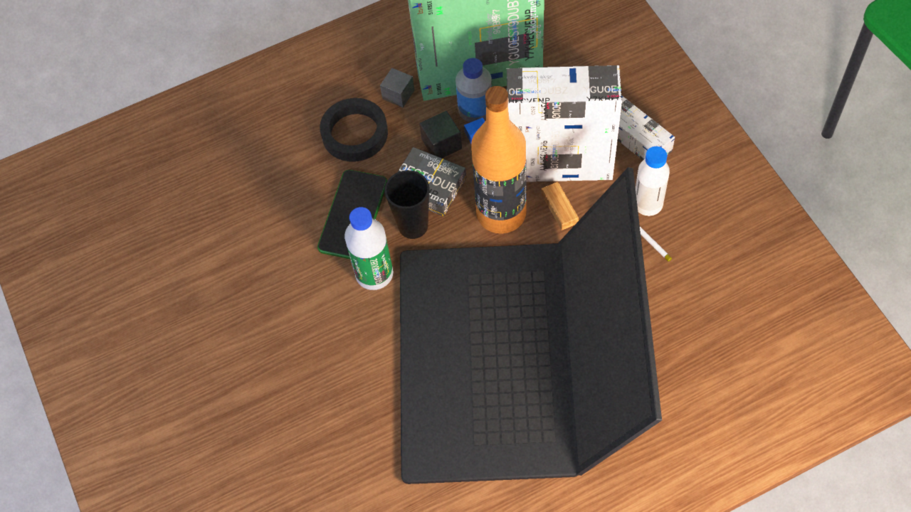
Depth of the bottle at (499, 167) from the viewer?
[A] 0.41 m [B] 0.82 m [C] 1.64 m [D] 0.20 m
C

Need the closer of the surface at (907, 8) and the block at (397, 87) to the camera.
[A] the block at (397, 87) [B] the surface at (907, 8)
A

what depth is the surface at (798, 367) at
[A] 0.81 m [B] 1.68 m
B

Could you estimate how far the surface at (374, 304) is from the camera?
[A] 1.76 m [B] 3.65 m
A

